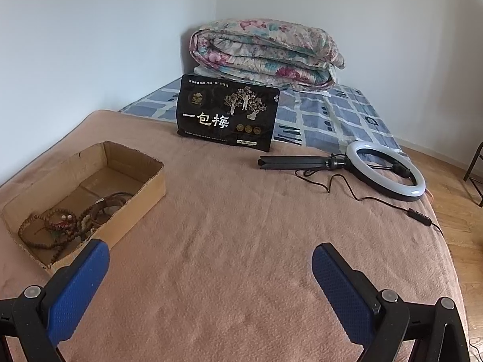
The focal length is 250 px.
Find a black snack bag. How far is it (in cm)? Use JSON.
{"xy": [216, 109], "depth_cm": 56.5}
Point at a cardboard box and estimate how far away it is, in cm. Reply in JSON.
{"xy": [105, 168], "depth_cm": 48.3}
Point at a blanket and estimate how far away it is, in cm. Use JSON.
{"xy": [265, 51], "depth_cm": 104.0}
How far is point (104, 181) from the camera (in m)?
0.446
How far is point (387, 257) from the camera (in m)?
0.314
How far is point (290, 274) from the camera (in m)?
0.309
